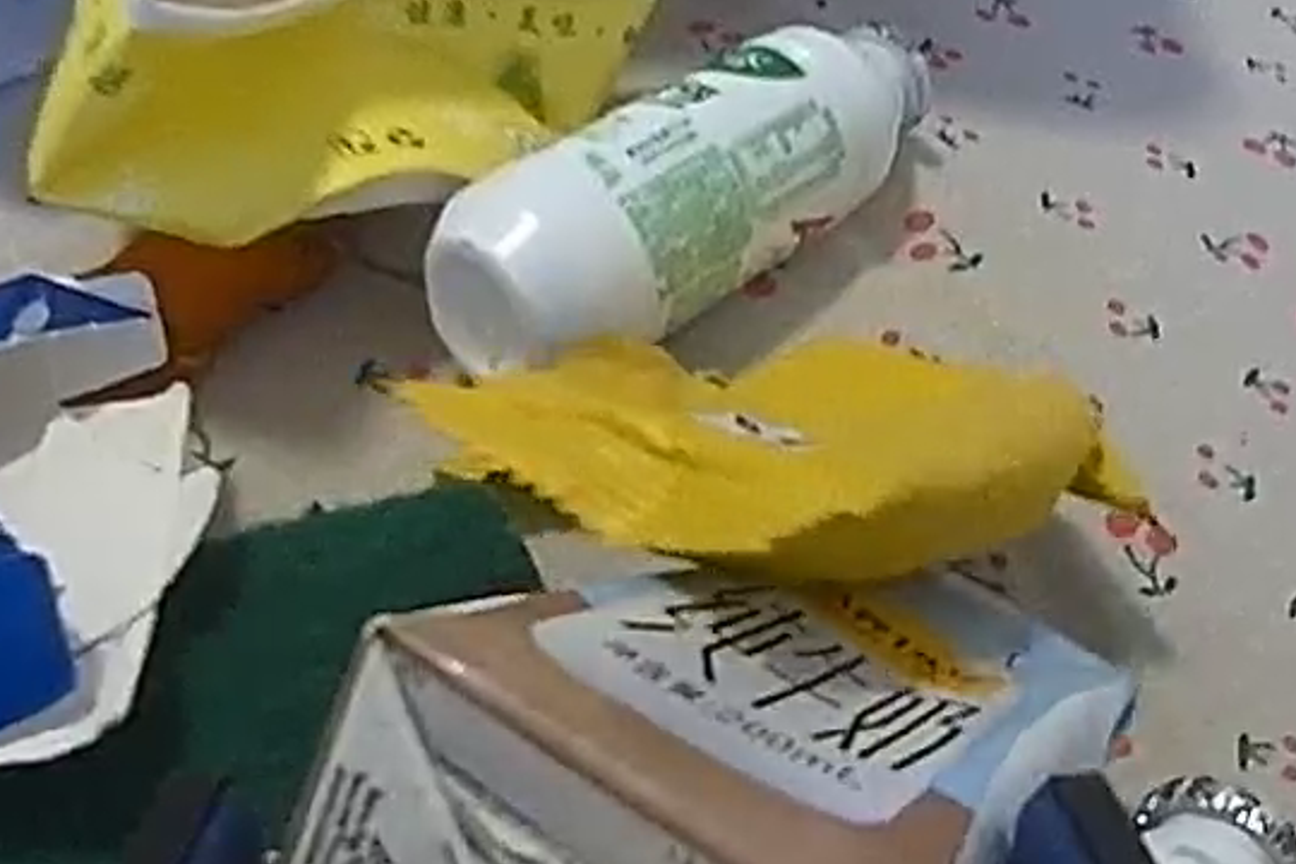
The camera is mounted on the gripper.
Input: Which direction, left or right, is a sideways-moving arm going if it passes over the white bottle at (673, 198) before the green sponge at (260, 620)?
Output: left
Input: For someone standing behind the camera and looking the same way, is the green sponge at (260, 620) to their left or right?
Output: left
